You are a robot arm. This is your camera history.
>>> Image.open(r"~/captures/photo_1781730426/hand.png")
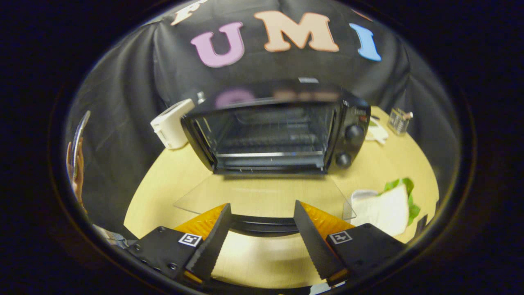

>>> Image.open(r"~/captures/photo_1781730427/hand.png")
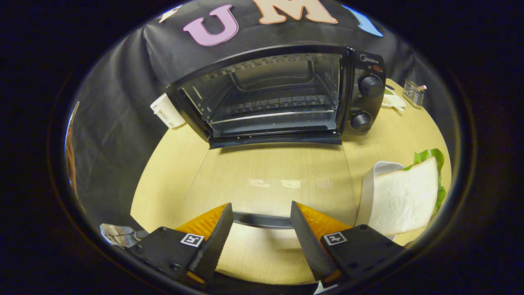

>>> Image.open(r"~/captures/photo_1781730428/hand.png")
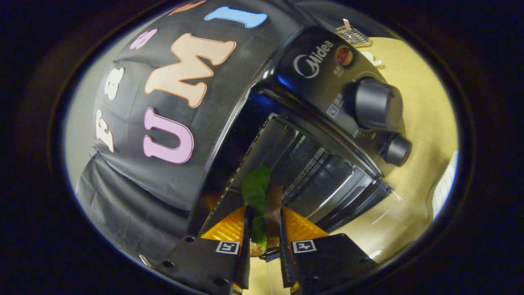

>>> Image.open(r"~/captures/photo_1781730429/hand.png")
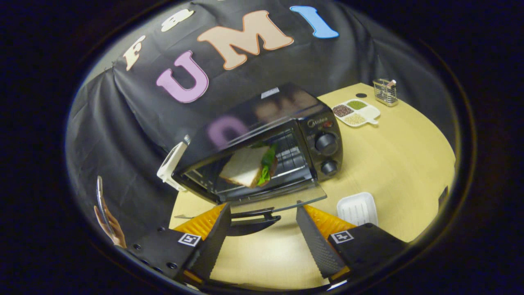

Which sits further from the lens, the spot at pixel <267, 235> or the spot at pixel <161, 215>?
the spot at pixel <161, 215>

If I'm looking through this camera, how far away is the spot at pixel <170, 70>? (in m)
~0.436 m

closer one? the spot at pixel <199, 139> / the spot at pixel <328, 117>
the spot at pixel <328, 117>

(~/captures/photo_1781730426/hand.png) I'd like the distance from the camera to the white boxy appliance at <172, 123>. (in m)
~0.430 m

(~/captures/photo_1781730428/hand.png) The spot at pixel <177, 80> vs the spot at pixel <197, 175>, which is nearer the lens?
the spot at pixel <177, 80>

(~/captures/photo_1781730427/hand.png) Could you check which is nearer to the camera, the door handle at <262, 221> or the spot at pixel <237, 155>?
the door handle at <262, 221>

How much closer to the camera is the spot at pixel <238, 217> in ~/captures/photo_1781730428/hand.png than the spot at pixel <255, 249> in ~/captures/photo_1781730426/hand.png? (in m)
0.070 m

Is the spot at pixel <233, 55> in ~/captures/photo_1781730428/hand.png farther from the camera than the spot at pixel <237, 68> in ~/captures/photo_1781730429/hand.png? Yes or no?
no

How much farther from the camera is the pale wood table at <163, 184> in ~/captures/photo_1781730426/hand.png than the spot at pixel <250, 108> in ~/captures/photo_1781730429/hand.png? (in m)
0.067 m

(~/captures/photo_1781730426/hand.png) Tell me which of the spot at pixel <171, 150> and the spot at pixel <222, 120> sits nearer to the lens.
the spot at pixel <222, 120>

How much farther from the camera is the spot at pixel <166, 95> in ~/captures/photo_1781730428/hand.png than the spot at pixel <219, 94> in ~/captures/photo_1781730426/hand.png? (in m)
0.122 m

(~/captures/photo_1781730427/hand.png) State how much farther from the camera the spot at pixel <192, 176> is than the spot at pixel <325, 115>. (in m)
~0.069 m

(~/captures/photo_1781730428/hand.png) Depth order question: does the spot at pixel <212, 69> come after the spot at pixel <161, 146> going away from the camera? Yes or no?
no

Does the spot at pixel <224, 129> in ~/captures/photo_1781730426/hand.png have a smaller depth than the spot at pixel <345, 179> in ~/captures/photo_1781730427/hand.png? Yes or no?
no

